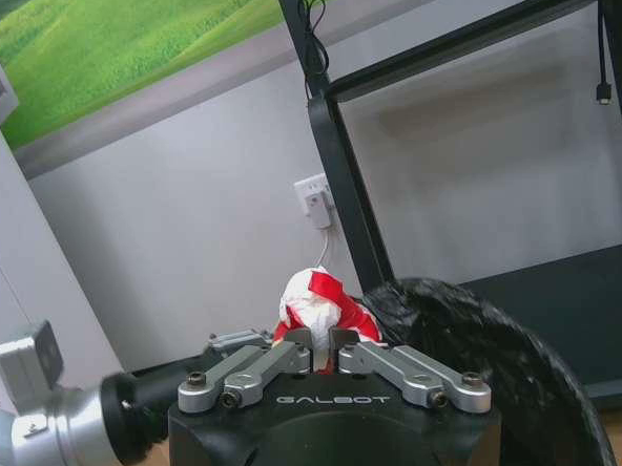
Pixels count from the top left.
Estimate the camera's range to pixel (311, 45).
~78.7 cm
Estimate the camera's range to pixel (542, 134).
~88.7 cm
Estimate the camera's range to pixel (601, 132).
~87.0 cm
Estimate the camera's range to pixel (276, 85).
~93.5 cm
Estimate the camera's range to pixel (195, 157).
~100.7 cm
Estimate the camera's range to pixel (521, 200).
~92.8 cm
